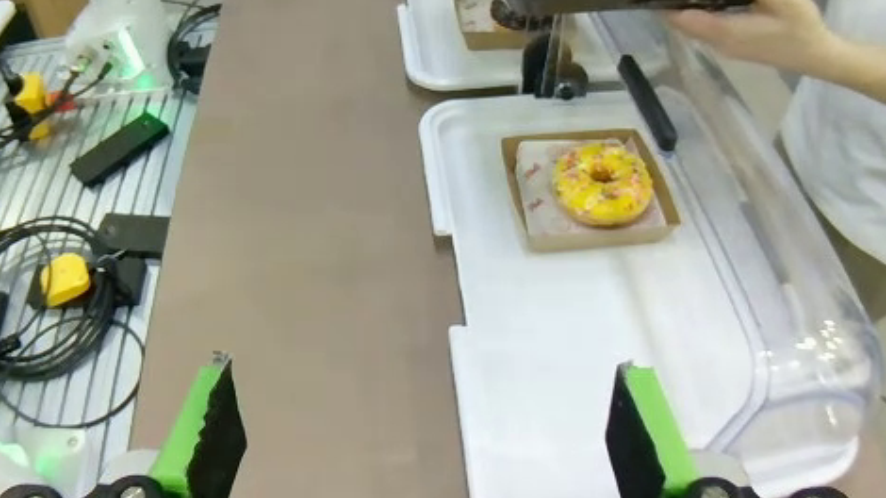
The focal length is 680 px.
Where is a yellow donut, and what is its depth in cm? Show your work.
Location: (602, 180)
Endpoints: (553, 184), (651, 184)
Span in pixels = 651 - 553 = 98 px
Physical span: about 9.3 cm
Depth = focal length * physical span / span in pixels = 680 * 9.3 / 98 = 64.5 cm
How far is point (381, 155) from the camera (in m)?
0.703
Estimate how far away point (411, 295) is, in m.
0.576
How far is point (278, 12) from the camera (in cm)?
92.8
